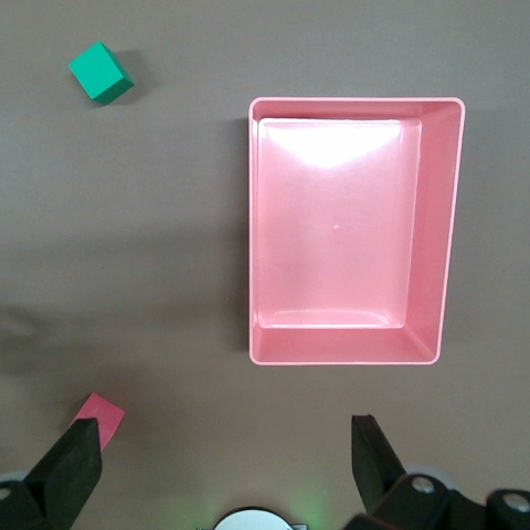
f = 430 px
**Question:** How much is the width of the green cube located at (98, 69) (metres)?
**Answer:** 0.052 metres

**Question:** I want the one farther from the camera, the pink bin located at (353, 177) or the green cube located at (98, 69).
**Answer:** the pink bin

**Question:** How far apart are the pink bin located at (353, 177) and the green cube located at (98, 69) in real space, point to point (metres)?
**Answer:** 0.351 metres

